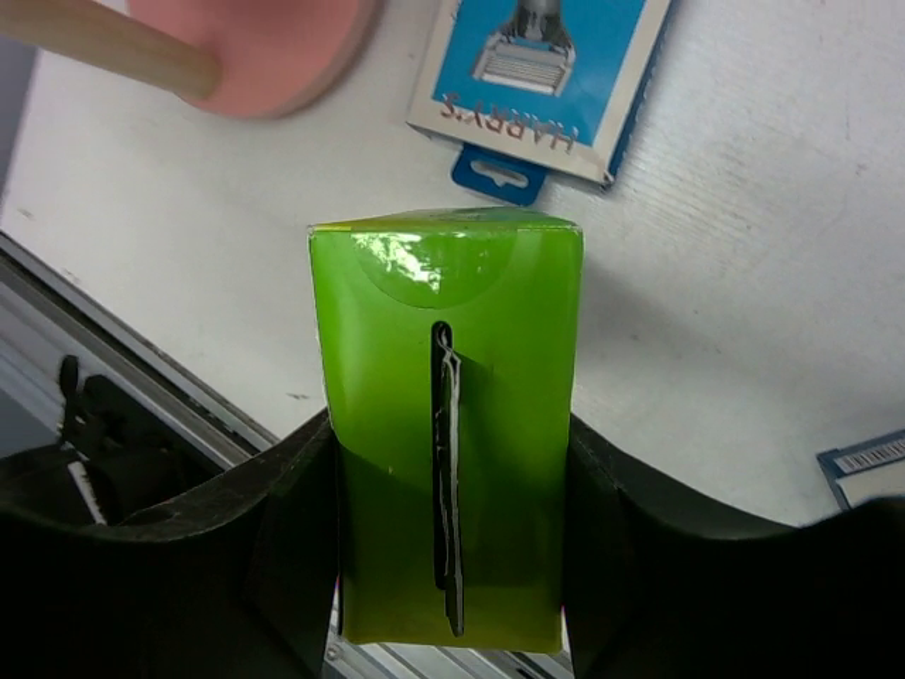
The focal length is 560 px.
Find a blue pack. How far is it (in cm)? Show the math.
Pixel: (535, 81)
Endpoints: (427, 49), (636, 115)
Span in pixels = sqrt((636 - 427)^2 + (115 - 49)^2) = 219 px
True span: about 11.3 cm
Depth = focal length * true span / span in pixels = 560 * 11.3 / 219 = 28.9 cm
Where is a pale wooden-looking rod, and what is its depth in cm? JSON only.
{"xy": [77, 28], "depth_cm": 26.0}
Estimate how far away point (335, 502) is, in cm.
12.3
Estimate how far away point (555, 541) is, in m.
0.11
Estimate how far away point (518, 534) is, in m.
0.11
